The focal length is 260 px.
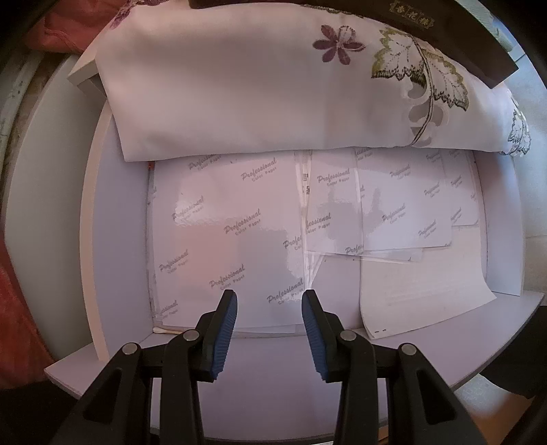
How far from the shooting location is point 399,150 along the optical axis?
0.23m

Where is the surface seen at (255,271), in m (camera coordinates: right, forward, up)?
(-0.006, 0.245, -0.026)

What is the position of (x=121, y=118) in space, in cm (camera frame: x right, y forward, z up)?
(-13.4, 17.0, 12.2)

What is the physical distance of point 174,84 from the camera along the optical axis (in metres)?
0.15

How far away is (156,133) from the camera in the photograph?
19.0 cm

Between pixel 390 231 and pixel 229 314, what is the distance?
217 mm

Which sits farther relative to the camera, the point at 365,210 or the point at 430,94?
the point at 365,210

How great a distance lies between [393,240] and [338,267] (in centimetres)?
7.3

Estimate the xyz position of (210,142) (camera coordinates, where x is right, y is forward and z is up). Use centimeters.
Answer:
(-5.1, 21.5, 10.3)

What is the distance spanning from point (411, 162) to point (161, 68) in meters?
0.29

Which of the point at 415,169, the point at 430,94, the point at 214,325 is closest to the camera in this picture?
the point at 214,325

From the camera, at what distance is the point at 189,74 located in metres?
0.15

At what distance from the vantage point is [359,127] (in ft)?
0.66

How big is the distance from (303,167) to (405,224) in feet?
0.45

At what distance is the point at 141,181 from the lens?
0.24m

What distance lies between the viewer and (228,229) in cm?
24.5

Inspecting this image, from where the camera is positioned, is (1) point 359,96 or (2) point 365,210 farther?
(2) point 365,210

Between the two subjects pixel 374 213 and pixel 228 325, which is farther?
pixel 374 213

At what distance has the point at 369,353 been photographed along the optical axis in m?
0.06

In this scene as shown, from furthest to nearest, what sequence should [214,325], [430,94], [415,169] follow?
[415,169] > [430,94] > [214,325]

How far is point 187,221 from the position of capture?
248 mm

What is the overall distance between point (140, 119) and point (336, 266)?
24.8 centimetres

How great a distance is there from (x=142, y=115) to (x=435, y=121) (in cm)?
29.0
